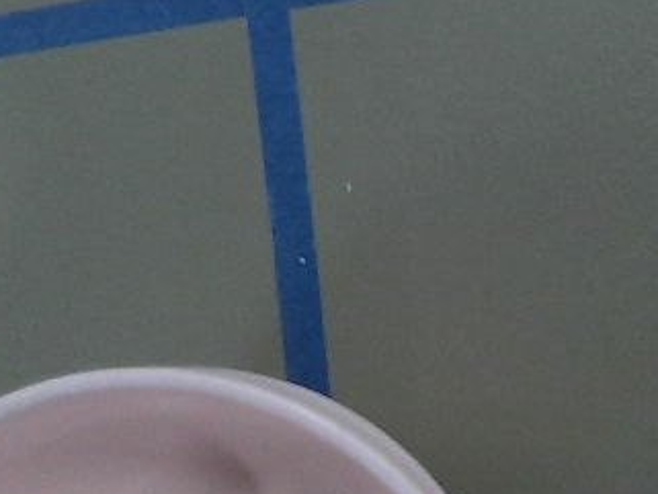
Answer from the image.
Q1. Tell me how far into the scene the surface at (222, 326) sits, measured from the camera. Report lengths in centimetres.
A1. 22.5

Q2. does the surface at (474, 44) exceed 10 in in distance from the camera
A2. no

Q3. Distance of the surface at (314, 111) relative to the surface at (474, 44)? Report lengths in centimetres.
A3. 4.0

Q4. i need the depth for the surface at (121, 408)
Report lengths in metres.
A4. 0.192

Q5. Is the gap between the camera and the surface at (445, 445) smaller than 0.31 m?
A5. yes

